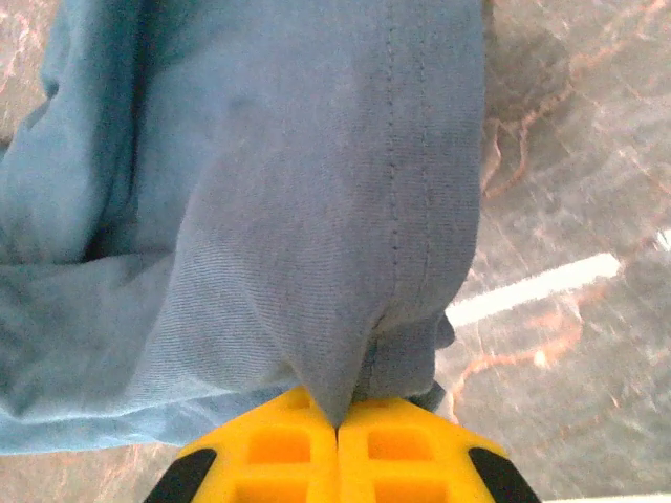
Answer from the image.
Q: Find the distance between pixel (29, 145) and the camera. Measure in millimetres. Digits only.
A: 179
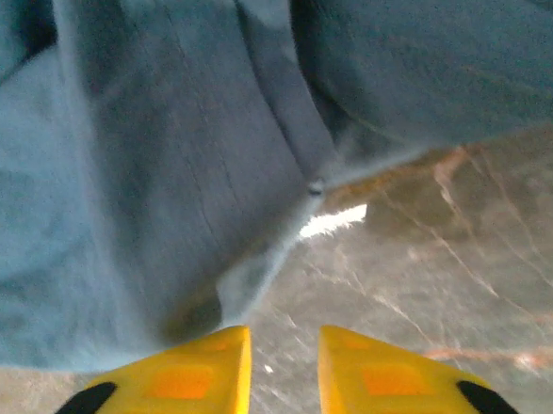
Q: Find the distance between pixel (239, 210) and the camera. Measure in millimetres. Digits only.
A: 90
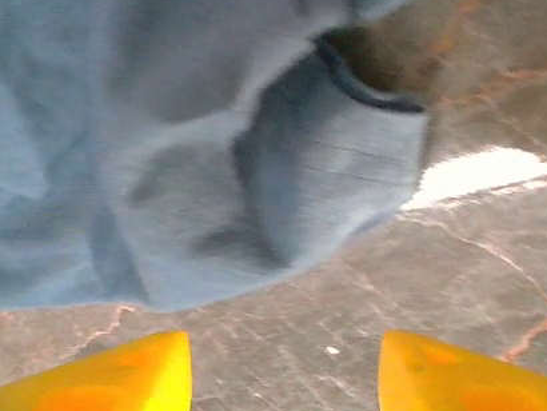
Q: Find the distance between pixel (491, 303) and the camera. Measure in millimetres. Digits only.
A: 138
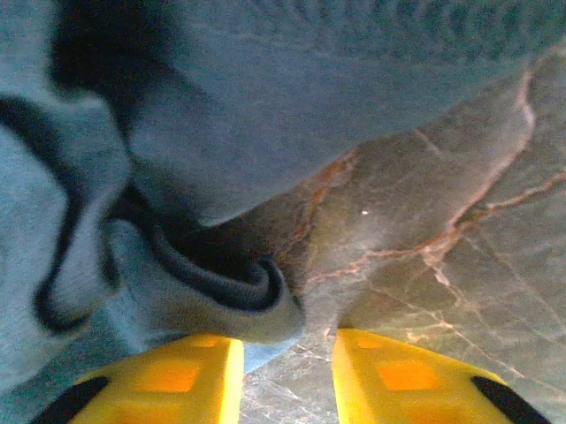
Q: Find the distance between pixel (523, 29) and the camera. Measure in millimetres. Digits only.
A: 41
